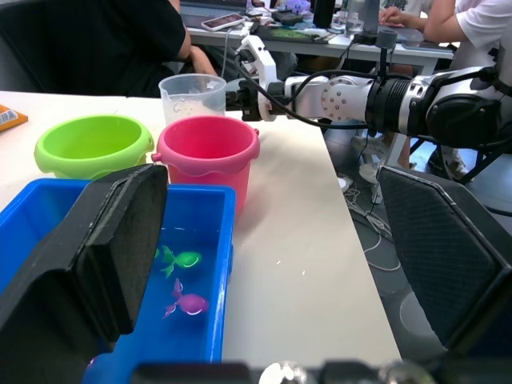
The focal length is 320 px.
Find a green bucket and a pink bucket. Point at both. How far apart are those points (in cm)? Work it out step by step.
Green bucket: pixel (90, 147), depth ≈ 39.5 cm
Pink bucket: pixel (203, 150), depth ≈ 40.6 cm
Gap across the image ≈ 14.2 cm
Depth gap = 40.6 - 39.5 = 1.1 cm
Straight-line distance = √(gap across the image² + depth gap²) = √(14.2² + 1.1²) = 14.2 cm
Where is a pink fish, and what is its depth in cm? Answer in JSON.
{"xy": [193, 304], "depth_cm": 26.6}
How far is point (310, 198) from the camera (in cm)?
42.9
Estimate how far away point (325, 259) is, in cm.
35.0
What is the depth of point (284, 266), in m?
0.34
